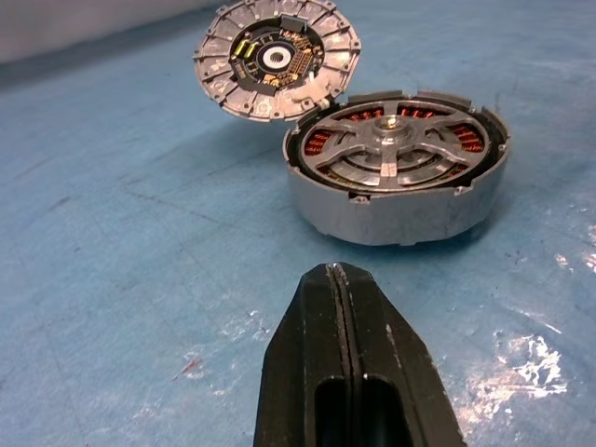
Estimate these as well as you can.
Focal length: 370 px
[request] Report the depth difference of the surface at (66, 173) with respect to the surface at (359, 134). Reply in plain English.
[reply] From the camera, the surface at (66, 173) is more distant than the surface at (359, 134) by 0.066 meters.
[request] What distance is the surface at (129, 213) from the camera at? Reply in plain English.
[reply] The range from the camera to the surface at (129, 213) is 0.195 meters.
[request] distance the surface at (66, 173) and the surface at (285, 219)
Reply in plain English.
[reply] As the crow flies, the surface at (66, 173) to the surface at (285, 219) is 0.158 meters.
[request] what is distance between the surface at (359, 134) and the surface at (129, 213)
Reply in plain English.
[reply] As the crow flies, the surface at (359, 134) to the surface at (129, 213) is 0.126 meters.
